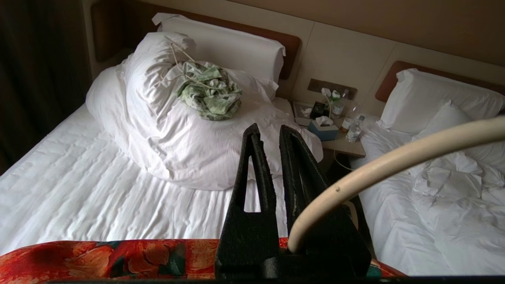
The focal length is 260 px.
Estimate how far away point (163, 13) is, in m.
1.423
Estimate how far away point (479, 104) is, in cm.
167.0
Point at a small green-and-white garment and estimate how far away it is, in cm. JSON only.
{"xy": [209, 93], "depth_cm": 100.7}
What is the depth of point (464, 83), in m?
1.654
